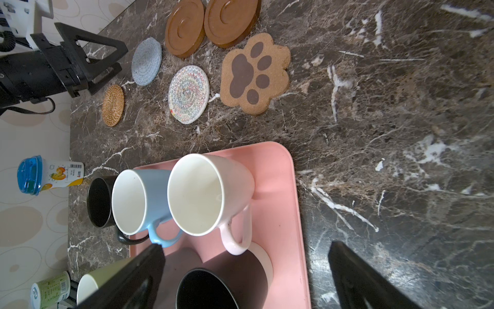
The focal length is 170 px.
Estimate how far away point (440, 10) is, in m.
0.180
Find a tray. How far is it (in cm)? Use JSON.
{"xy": [266, 158], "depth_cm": 25.7}
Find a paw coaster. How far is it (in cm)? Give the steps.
Position in the image: (254, 75)
Endpoints: (252, 114), (258, 34)
Span in the image = √((258 - 252)² + (114 - 34)²) = 80 px
Actual span ≈ 11.9 cm
Distance = focal length × actual span / span in the image = 170 × 11.9 / 80 = 25.3 cm
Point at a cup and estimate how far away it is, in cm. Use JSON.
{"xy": [211, 182], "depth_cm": 24.7}
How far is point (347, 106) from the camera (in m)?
0.215
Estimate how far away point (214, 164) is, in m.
0.174
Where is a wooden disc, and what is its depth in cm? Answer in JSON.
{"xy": [230, 17], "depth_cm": 29.8}
